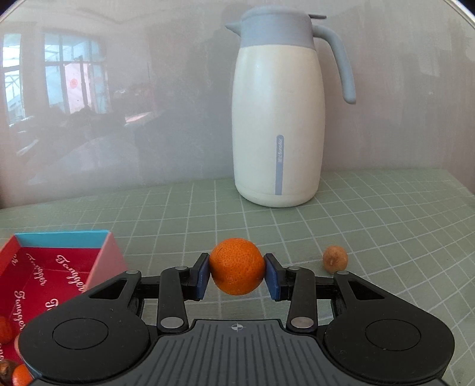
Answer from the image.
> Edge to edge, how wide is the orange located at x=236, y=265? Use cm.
3.2
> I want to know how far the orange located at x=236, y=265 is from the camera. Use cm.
12.0
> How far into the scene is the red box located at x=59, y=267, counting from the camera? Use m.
0.190
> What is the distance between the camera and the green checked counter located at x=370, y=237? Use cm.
22.7
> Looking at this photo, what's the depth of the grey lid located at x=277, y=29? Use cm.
18.7
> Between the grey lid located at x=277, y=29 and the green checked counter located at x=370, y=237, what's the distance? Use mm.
262
